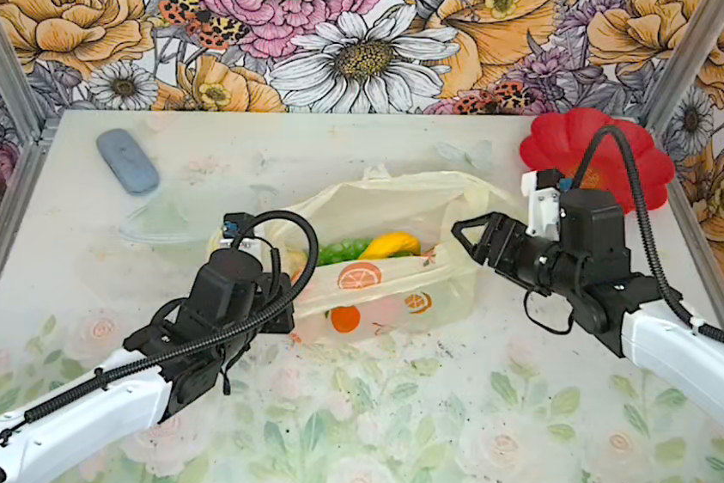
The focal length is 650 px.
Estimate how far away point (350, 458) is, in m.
0.851
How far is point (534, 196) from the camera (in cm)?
81.2
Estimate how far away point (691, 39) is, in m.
1.116
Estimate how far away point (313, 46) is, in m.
1.148
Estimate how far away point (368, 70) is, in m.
1.193
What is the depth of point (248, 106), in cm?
125.9
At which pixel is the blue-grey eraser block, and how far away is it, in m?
(129, 164), 1.130 m
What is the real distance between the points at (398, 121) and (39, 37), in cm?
66.6
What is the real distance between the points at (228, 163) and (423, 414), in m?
0.548
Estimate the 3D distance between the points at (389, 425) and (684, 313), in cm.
43.2
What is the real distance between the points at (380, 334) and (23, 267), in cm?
58.5
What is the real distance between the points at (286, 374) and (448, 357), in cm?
23.5
